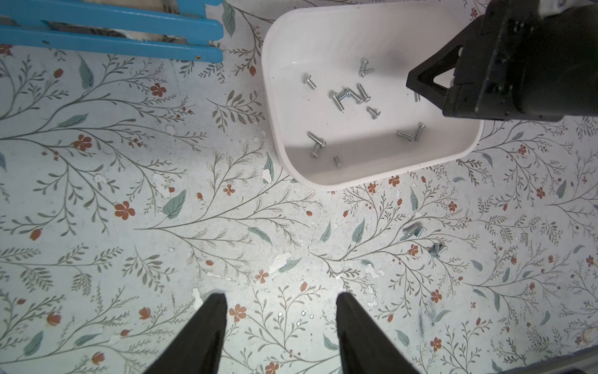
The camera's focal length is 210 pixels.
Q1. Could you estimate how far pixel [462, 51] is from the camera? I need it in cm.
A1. roughly 14.9 cm

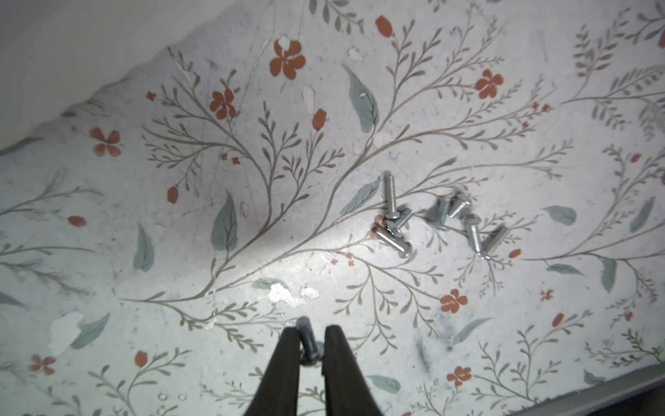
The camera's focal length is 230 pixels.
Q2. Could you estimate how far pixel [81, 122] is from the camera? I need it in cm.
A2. roughly 10.5 cm

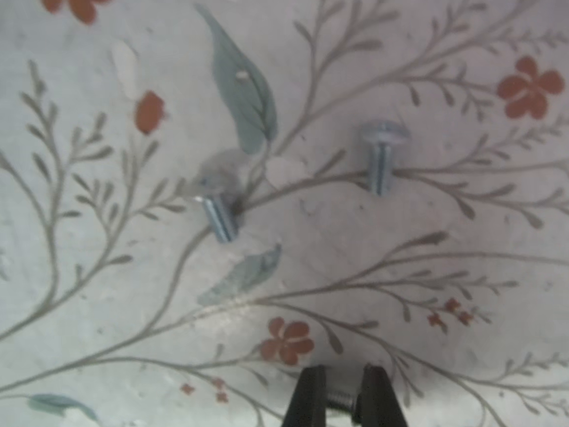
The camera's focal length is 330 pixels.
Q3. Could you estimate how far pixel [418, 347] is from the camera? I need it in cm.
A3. roughly 9.3 cm

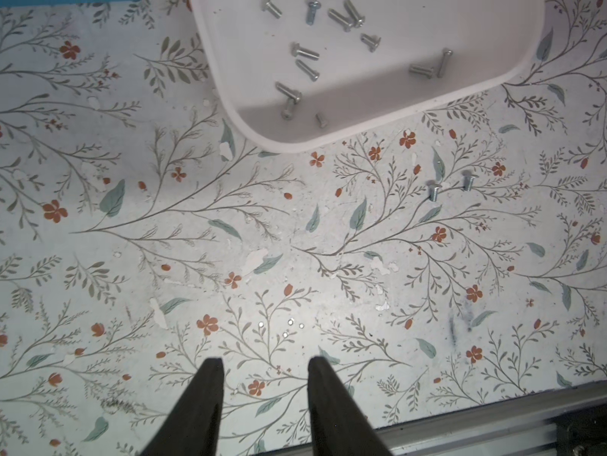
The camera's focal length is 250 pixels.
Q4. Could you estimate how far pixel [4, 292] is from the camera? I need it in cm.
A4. roughly 18.9 cm

